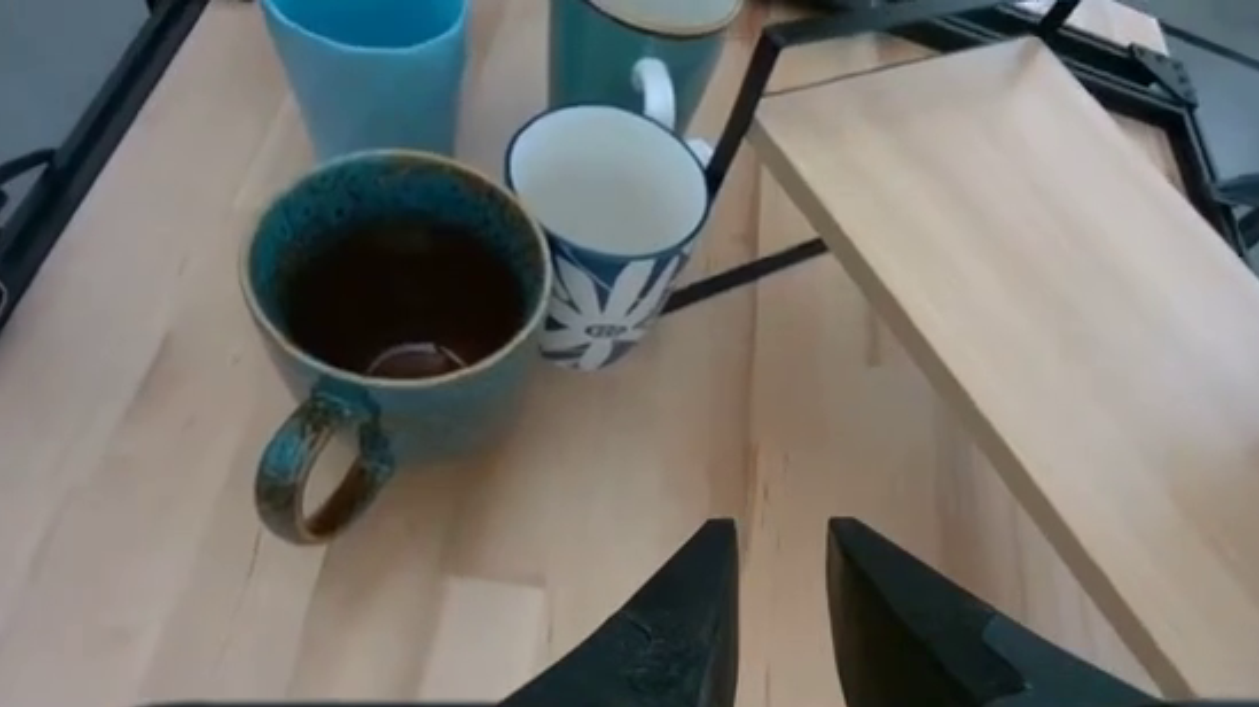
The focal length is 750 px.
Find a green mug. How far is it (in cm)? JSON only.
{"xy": [636, 47], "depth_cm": 35.0}
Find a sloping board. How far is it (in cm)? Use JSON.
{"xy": [1134, 379], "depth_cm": 29.5}
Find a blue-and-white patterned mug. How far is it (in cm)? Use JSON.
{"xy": [604, 173], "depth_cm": 31.8}
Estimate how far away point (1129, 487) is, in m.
0.269
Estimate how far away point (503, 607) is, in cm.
32.3
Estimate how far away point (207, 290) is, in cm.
34.3
